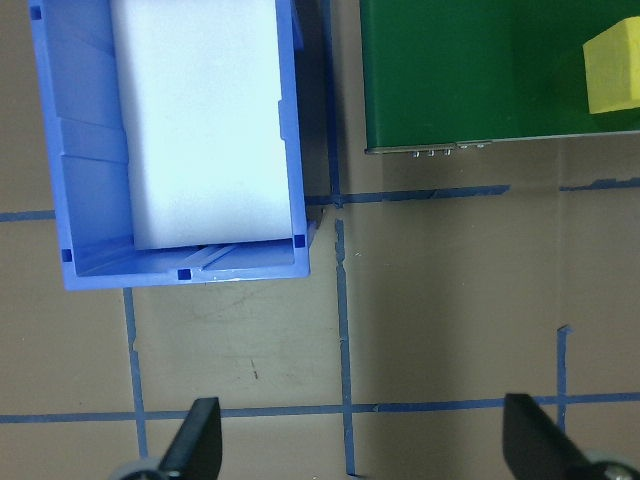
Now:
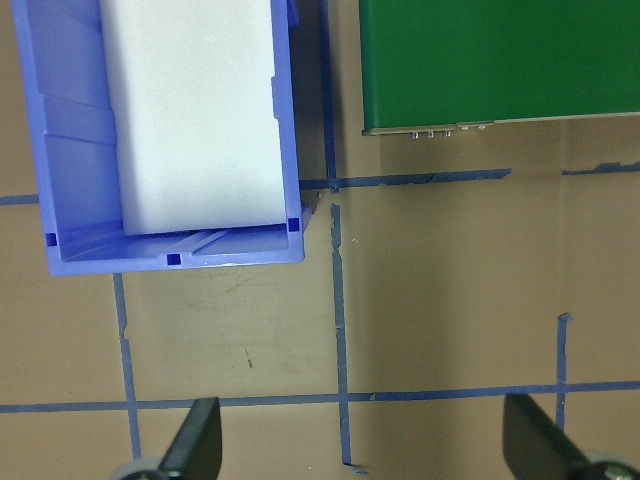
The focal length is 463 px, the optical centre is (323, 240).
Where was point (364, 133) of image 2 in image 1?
[367, 152]
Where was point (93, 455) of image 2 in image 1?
[102, 465]
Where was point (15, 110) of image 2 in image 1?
[30, 129]
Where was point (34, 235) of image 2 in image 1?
[47, 250]
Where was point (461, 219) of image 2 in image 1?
[461, 234]
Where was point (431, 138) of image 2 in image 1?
[431, 156]
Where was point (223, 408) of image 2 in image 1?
[229, 418]
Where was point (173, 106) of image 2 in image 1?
[183, 126]
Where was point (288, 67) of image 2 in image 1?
[294, 91]
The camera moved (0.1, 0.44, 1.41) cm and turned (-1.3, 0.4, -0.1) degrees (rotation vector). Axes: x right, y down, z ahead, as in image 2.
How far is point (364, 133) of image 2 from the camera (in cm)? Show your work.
In image 1: (367, 152)
Lens distortion: small
With the camera's turn undone = (367, 152) rotated by (1.3, -0.4, 0.1) degrees = (364, 141)
Parallax in y = 141 - 133 = 8 px, too small to triangulate
Depth: about 41.9 cm
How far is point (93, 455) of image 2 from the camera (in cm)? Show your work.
In image 1: (102, 465)
Lens distortion: small
With the camera's turn undone = (102, 465) rotated by (1.3, -0.4, 0.1) degrees = (100, 452)
Parallax in x = 100 - 93 = 7 px, too small to triangulate
Depth: about 54.2 cm
